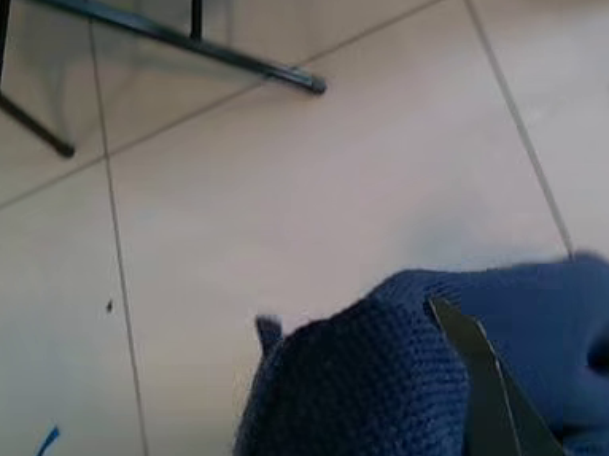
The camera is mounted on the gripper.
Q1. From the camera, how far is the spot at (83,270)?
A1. 99.4 cm

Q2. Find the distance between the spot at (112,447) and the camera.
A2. 89.8 cm

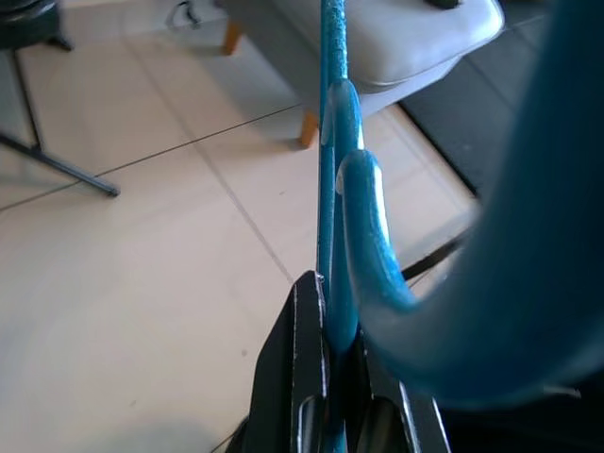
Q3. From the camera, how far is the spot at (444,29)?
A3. 82.0 cm

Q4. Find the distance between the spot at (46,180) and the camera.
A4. 81.4 cm

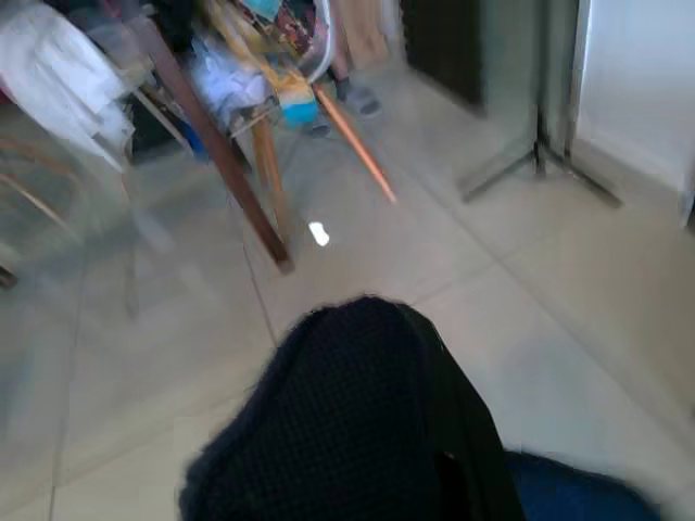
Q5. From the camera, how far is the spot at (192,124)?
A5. 91.4 cm

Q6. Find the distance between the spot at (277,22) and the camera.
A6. 95.3 cm

